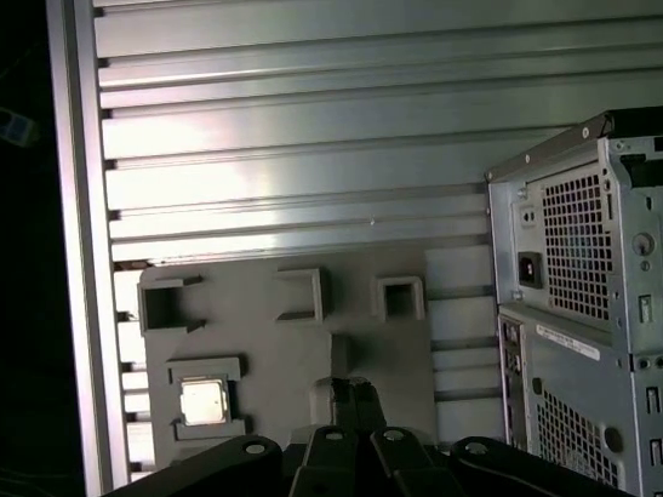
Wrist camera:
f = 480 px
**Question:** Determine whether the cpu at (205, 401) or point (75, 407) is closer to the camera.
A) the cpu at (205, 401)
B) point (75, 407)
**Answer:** A

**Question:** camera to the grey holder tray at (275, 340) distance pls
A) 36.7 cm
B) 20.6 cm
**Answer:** A

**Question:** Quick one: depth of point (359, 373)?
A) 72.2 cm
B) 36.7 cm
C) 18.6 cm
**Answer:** B

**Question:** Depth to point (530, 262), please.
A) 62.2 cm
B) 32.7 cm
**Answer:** B

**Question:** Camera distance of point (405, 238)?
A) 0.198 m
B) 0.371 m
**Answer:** B

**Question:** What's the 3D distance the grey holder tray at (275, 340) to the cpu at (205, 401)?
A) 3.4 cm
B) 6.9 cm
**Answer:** B

